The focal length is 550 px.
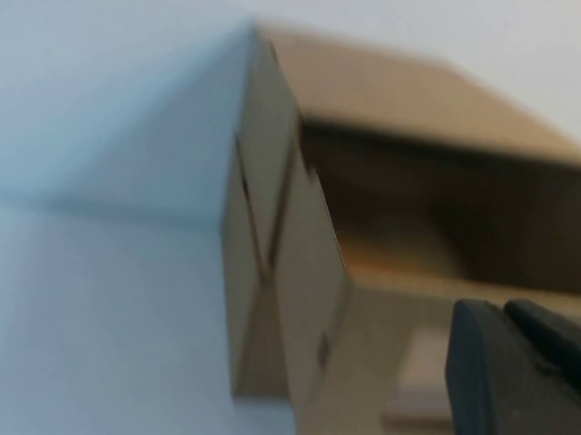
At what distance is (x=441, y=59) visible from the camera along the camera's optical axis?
0.649 meters

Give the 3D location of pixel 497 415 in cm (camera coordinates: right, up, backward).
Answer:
(2.8, -2.6, -7.6)

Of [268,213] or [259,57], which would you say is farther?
[259,57]

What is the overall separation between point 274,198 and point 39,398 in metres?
0.250

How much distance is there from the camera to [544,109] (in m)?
0.690

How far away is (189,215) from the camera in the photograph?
28.14 inches

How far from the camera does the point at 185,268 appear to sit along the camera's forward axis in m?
0.642

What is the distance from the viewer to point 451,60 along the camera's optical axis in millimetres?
650

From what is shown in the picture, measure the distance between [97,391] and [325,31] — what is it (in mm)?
437

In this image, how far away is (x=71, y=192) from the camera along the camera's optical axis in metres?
0.687

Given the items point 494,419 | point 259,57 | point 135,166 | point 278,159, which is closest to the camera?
point 494,419

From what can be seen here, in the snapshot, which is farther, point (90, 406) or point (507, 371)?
point (90, 406)

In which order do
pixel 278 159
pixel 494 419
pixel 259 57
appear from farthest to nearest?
pixel 259 57 > pixel 278 159 > pixel 494 419

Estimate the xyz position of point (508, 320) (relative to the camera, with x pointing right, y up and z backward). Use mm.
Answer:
(41, -19, -106)

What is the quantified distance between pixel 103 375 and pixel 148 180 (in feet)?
0.915

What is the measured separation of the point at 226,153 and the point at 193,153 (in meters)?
0.040

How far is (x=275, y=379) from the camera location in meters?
0.475

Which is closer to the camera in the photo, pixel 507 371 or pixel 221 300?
pixel 507 371

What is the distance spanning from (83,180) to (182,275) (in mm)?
179

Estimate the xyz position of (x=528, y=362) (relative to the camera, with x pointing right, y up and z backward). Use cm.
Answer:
(3.8, -2.3, -9.0)

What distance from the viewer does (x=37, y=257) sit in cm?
61.7

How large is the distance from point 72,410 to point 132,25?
392 millimetres

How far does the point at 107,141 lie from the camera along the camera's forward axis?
2.161ft
